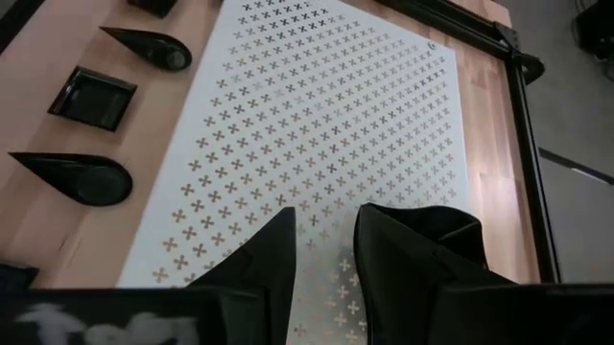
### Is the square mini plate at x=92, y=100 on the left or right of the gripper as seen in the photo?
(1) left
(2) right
1

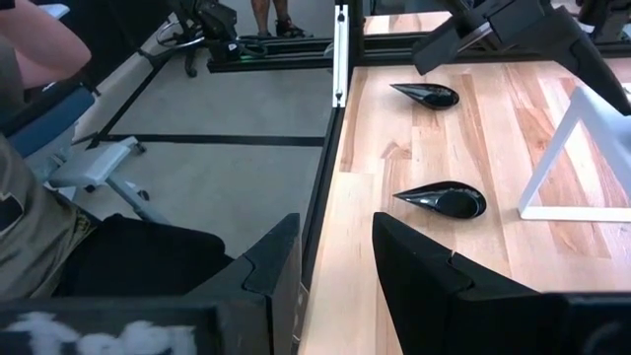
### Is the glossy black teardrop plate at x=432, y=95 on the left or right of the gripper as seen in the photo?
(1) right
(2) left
1

